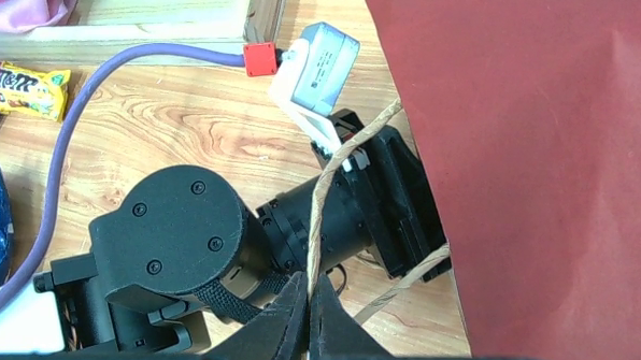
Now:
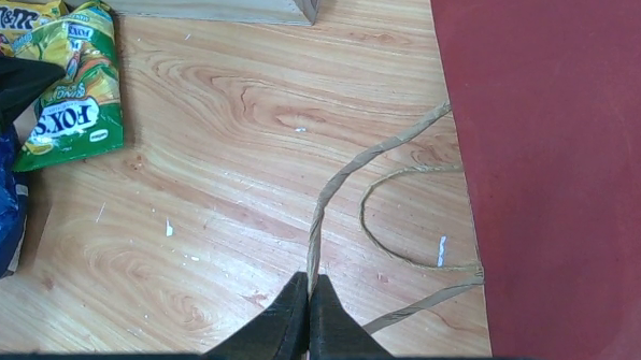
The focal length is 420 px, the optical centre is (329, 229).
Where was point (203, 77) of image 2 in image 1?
[174, 116]
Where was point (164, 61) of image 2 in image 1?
[138, 104]
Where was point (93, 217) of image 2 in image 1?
[75, 251]
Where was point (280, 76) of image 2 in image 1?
[243, 111]
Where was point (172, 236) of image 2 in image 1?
hidden
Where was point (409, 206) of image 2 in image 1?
hidden
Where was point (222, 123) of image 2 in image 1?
[193, 156]
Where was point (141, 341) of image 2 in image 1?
out of view
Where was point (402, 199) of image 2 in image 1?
hidden
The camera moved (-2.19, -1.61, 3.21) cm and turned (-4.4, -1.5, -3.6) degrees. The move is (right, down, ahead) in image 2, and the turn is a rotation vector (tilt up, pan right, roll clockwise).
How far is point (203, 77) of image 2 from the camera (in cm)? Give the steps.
In image 1: (174, 116)
Lens distortion: small
With the camera's turn undone = (174, 116) rotated by (4.4, 1.5, 3.6) degrees = (191, 72)
Shift in x = 191 − 203 = -12 px
Pixels from centre = 191 − 329 = -138 px
Depth = (focal length × move right − pixels from centre × move ahead) / shift = (420 × (-2.19) − (-138) × 3.21) / (-12) = (-919.8 − (-442.98)) / (-12) = -476.82 / (-12) = 39.7 cm
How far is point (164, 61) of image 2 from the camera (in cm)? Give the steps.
In image 1: (138, 104)
Lens distortion: small
With the camera's turn undone = (138, 104) rotated by (4.4, 1.5, 3.6) degrees = (155, 58)
Shift in x = 155 − 164 = -9 px, too small to triangulate
Estimated depth ≈ 41.9 cm
